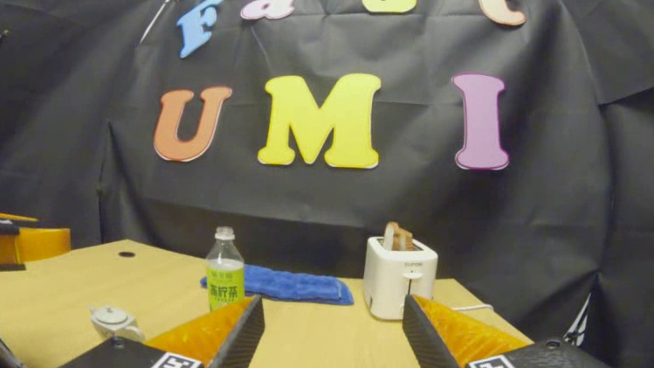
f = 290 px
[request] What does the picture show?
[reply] A robot gripper's view of a table with a bottle, a blue cloth, a white toaster and a small teapot-like object, in front of a black backdrop with colourful letters.
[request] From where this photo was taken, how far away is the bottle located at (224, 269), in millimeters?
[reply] about 400 mm
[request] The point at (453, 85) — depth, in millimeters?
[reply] about 699 mm
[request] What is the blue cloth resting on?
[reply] The blue cloth is resting on the wooden table.
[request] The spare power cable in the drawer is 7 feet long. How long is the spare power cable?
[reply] The spare power cable is 7 feet long.
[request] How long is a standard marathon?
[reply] A standard marathon is about 42.2 kilometres long.
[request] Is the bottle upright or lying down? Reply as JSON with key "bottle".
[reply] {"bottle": "upright"}
